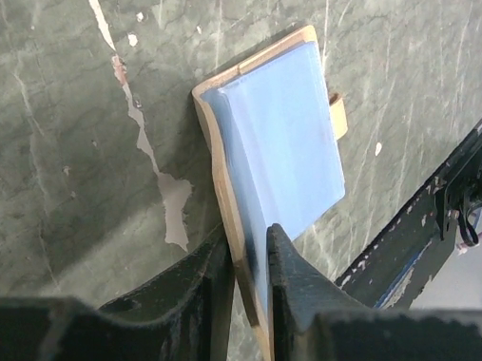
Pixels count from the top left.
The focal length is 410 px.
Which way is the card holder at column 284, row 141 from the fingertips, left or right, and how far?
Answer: right 1.4 cm
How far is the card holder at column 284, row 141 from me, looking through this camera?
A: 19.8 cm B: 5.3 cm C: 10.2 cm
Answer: A
